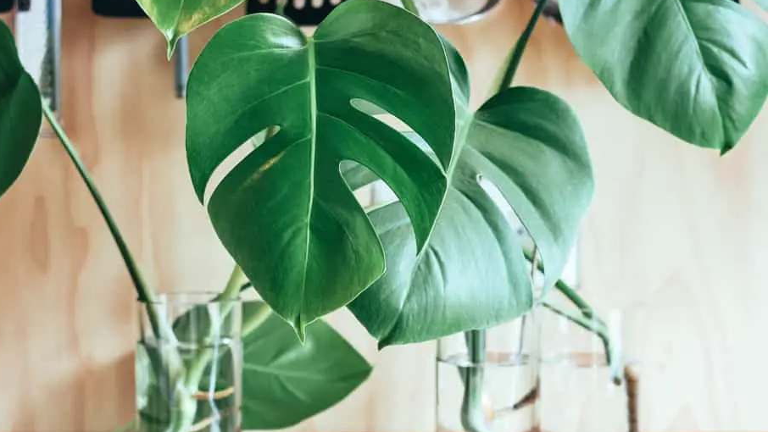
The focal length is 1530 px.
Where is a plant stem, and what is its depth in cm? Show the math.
Pixel: (111, 224)
Edge pixels: (45, 100), (164, 332)
Apparent size = sqrt((164 - 45)^2 + (332 - 100)^2) = 261 px
True size ≈ 16.4 cm
Distance from the camera = focal length * true size / apparent size = 1530 * 16.4 / 261 = 96.1 cm
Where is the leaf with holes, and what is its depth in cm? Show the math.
Pixel: (314, 145)
Edge pixels: (273, 307), (359, 0)
Apparent size = sqrt((359 - 273)^2 + (307 - 0)^2) = 319 px
True size ≈ 16.8 cm
Distance from the camera = focal length * true size / apparent size = 1530 * 16.8 / 319 = 80.6 cm
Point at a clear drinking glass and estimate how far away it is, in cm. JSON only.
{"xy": [190, 409], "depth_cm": 97.9}
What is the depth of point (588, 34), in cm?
82.4
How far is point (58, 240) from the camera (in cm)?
109.8
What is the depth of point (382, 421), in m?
1.109
